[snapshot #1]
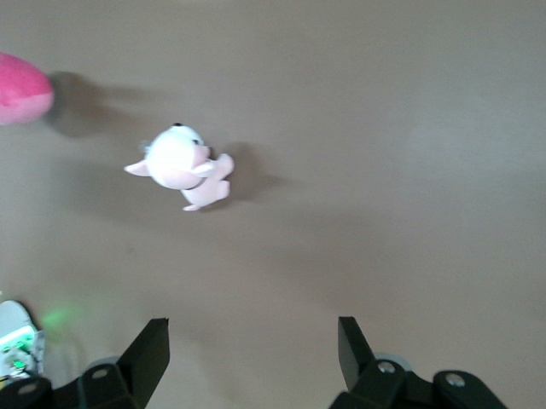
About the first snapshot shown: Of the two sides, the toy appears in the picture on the left.
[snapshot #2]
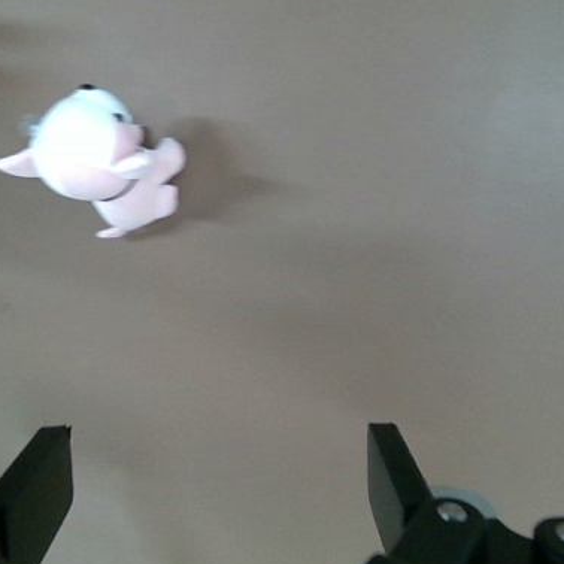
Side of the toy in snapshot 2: left.
